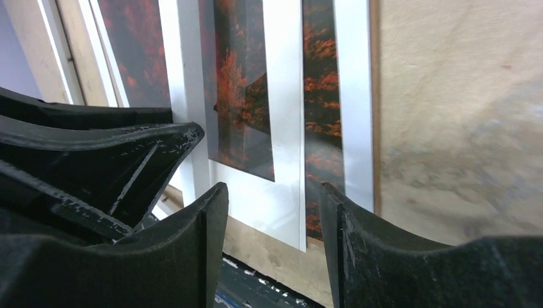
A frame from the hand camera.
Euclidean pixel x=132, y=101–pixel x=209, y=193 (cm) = 23
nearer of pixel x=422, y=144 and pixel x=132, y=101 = pixel x=422, y=144
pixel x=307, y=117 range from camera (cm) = 16
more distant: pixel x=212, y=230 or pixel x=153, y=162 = pixel x=153, y=162
